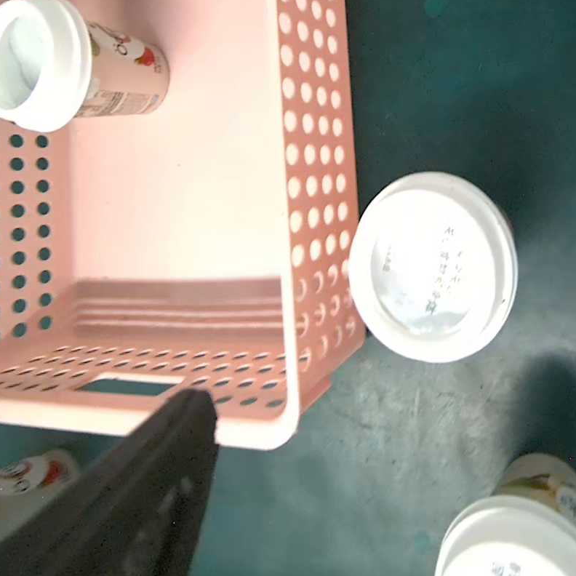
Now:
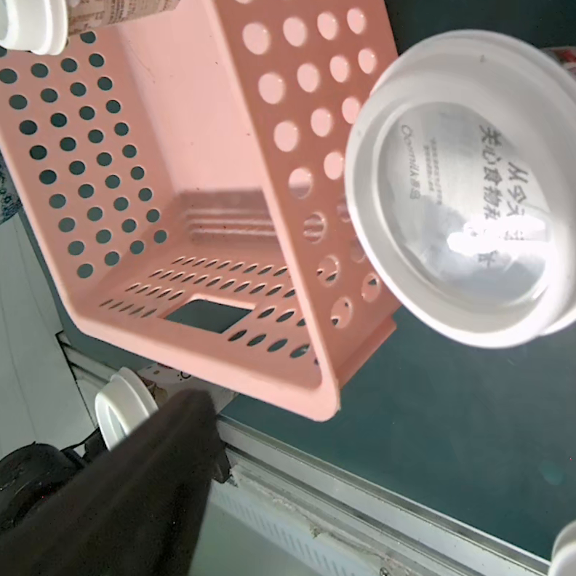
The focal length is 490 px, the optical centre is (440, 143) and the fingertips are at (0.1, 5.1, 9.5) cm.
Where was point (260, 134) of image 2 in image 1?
[285, 218]
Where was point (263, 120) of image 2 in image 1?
[289, 206]
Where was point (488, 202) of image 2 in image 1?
[439, 272]
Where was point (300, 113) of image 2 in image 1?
[303, 208]
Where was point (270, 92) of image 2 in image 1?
[292, 190]
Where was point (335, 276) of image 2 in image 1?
[321, 319]
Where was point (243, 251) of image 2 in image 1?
[140, 341]
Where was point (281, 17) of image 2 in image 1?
[304, 141]
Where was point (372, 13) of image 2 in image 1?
[347, 153]
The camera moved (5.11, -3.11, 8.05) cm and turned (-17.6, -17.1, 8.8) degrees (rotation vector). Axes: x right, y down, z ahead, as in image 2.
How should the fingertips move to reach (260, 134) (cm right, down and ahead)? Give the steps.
In image 1: (285, 218)
Lens distortion: small
Corrected for the turn = (285, 218) rotated by (17.6, 17.1, -8.8) degrees = (438, 77)
Disparity in x = 438 - 260 = 178 px
Pixels from centre = 438 - 440 = -2 px
Depth = (focal length * move right - pixels from centre * move ahead) / disparity = (490 * 5.11 - (-2) * 8.05) / 178 = (2503.9 - (-16.1)) / 178 = 2520 / 178 = 14.2 cm
Right of the camera = (x - centre x) * depth / focal length = (260 - 440) * 14.2 / 490 = -5.2 cm
Down from the camera = (y - centre y) * depth / focal length = (134 - 143) * 14.2 / 490 = -0.3 cm
From the fingertips = (right, down, depth) - fingertips = (-5.2, -0.3, 14.2) - (0.1, 5.1, 9.5) = (-5.3, -5.4, 4.7) cm
Between the fingers? no
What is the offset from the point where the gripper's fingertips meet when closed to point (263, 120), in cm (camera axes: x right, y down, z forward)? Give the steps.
In image 1: (289, 206)
Lens distortion: small
Corrected for the turn = (289, 206) rotated by (17.6, 17.1, -8.8) degrees = (439, 65)
Disparity in x = 439 - 263 = 176 px
Pixels from centre = 439 - 440 = -1 px
Depth = (focal length * move right - pixels from centre * move ahead) / disparity = (490 * 5.11 - (-1) * 8.05) / 176 = (2503.9 - (-8.05)) / 176 = 2511.95 / 176 = 14.3 cm
Right of the camera = (x - centre x) * depth / focal length = (263 - 440) * 14.3 / 490 = -5.2 cm
Down from the camera = (y - centre y) * depth / focal length = (120 - 143) * 14.3 / 490 = -0.7 cm
From the fingertips = (right, down, depth) - fingertips = (-5.2, -0.7, 14.3) - (0.1, 5.1, 9.5) = (-5.3, -5.8, 4.8) cm
Between the fingers? no
